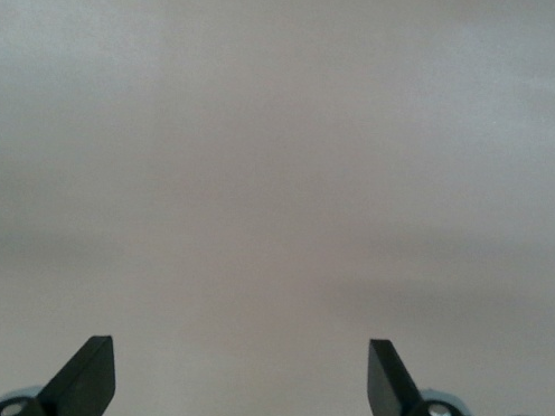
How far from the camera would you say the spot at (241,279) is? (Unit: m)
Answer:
Approximately 0.568m.
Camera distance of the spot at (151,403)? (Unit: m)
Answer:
Somewhere near 0.602m.
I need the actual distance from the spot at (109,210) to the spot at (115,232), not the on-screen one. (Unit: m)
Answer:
Estimated: 0.029m.
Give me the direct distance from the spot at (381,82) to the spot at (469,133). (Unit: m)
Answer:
I'd say 0.129m.
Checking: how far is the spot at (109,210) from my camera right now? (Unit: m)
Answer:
The spot at (109,210) sits about 0.546m away.
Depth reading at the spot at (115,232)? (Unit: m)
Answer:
The camera is 0.552m from the spot at (115,232).
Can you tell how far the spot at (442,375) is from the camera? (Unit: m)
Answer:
0.602m from the camera.
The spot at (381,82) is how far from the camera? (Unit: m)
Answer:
Maybe 0.522m.
